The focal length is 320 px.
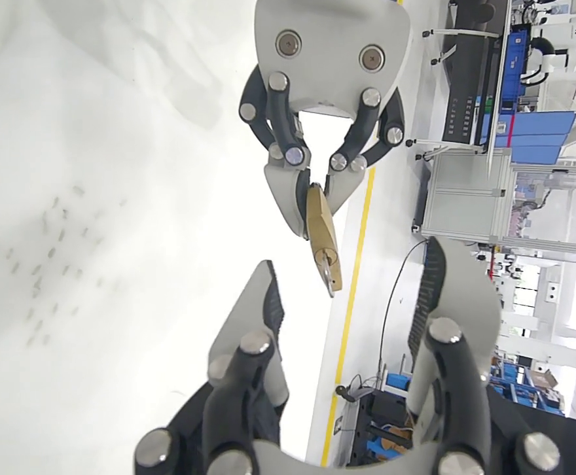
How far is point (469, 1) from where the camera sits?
127.15 inches

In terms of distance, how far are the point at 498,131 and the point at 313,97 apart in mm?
3317

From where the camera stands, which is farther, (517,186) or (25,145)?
(517,186)

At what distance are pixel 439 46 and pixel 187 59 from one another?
4.052 meters

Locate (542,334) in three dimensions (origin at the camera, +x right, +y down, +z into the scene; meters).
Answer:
(4.348, 1.629, 4.532)

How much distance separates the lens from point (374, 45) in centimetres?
14.4

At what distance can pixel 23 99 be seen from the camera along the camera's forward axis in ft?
0.762

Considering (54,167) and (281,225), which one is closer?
(54,167)

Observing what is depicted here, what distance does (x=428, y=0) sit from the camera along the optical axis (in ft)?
9.582

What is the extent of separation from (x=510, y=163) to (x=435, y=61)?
51.75 inches

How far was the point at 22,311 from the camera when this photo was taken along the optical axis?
0.789ft

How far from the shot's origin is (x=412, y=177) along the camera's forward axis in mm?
3239

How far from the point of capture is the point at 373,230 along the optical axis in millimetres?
2614

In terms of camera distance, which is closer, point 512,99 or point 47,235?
point 47,235

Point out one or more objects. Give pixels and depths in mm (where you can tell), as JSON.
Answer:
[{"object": "brass padlock", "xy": [323, 236], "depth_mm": 157}, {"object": "small silvery key", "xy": [325, 263]}]

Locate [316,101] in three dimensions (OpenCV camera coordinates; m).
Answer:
(0.015, -0.067, 0.156)

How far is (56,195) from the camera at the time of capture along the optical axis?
9.94 inches

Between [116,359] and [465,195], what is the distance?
345.4cm
